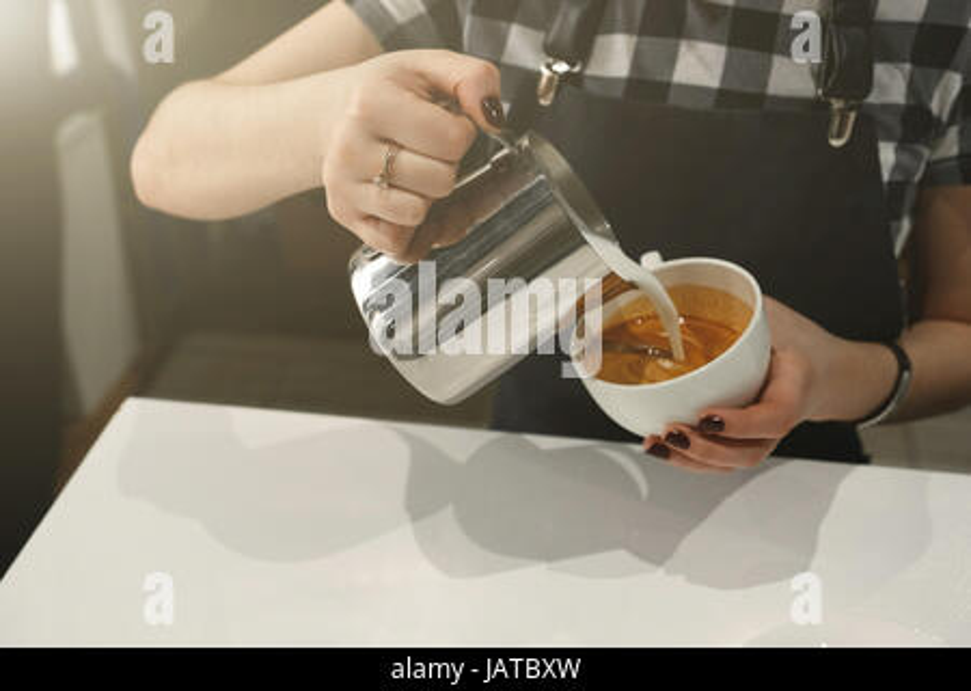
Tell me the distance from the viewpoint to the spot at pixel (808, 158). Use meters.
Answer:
0.694m.
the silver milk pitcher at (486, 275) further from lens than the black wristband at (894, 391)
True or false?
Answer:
False.
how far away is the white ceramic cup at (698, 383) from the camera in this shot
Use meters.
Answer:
0.578m.
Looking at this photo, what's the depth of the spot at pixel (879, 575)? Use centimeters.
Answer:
65.0cm.
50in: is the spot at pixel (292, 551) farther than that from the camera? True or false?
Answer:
False.
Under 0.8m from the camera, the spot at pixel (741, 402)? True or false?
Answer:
True.
